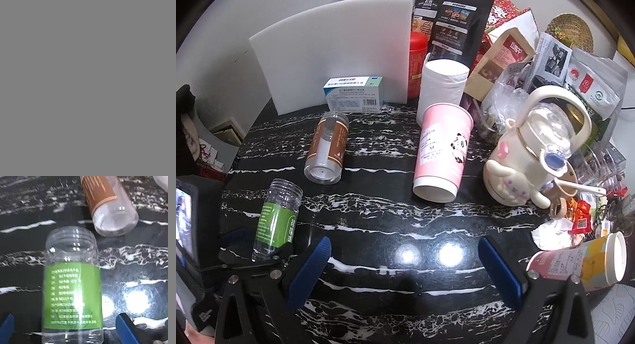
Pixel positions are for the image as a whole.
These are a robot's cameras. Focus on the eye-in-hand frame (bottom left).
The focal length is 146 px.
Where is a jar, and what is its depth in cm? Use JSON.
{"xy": [72, 295], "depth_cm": 11.9}
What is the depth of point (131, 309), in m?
0.167
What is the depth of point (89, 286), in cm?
12.4
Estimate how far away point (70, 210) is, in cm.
22.2
